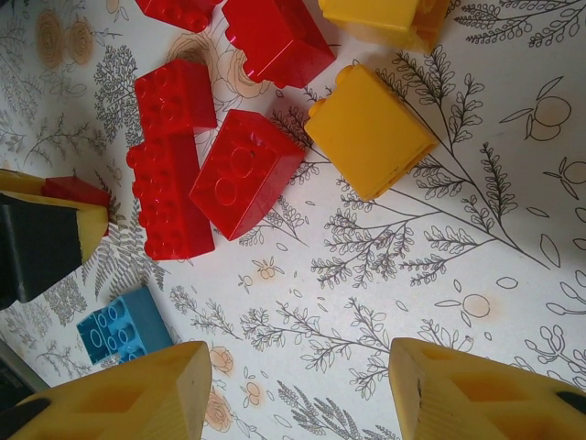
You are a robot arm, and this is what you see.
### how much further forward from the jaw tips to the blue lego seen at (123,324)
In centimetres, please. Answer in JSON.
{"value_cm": 10.8}

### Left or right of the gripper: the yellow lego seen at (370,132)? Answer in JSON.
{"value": "right"}

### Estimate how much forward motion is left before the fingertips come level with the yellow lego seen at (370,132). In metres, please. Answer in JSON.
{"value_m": 0.057}

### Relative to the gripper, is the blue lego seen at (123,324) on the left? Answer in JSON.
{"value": true}

